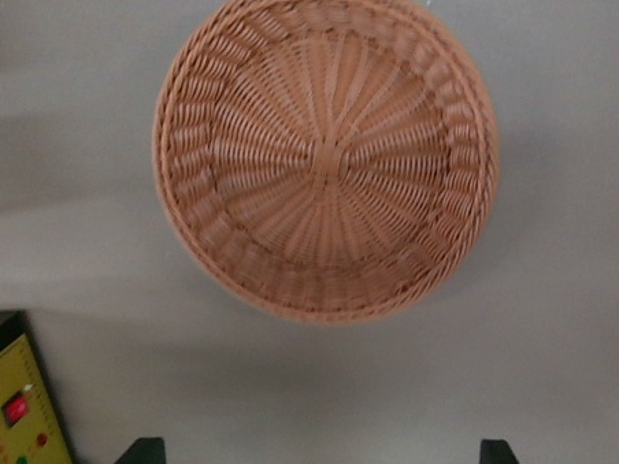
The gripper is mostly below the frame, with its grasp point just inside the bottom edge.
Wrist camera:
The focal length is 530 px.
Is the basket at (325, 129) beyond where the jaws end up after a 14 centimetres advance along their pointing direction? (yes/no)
yes
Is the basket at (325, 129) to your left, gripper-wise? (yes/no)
yes
